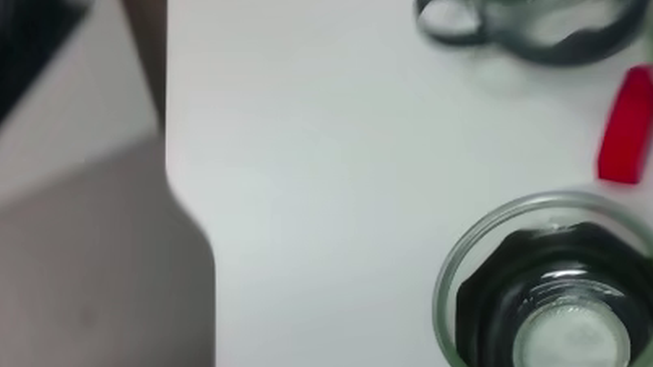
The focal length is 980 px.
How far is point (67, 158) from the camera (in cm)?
76.3
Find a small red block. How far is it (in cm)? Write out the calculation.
Position in the image: (632, 117)
Endpoints: (609, 119), (651, 130)
Apparent span = sqrt((651 - 609)^2 + (130 - 119)^2) = 43 px
Real span ≈ 1.6 cm
Depth = focal length * real span / apparent span = 980 * 1.6 / 43 = 36.5 cm
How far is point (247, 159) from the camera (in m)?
0.44
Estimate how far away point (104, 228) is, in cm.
81.3
